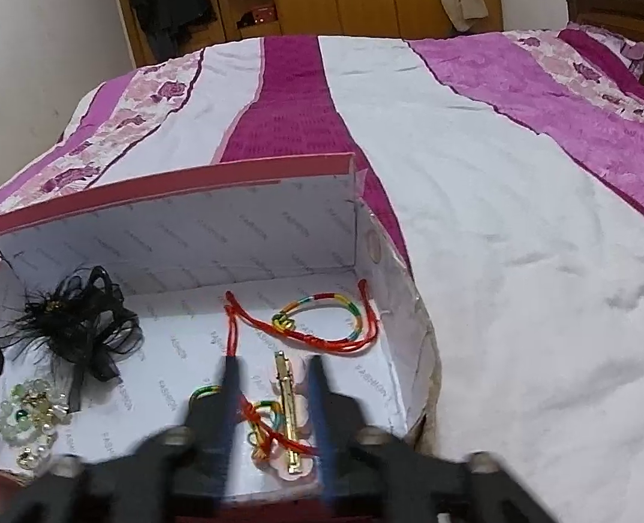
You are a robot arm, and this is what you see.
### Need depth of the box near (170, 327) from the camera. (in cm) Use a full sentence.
The range from the camera to the box near (170, 327) is 20.9 centimetres.

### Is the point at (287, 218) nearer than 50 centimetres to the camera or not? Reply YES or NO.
YES

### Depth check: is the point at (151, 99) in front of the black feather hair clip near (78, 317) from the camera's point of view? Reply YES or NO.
NO

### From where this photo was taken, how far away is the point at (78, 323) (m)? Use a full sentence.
The distance between the lens and the point at (78, 323) is 0.168 metres.

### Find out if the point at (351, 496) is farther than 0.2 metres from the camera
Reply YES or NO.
NO

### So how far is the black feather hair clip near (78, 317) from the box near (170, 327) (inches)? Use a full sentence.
The estimated distance from the box near (170, 327) to the black feather hair clip near (78, 317) is 2.3 inches.

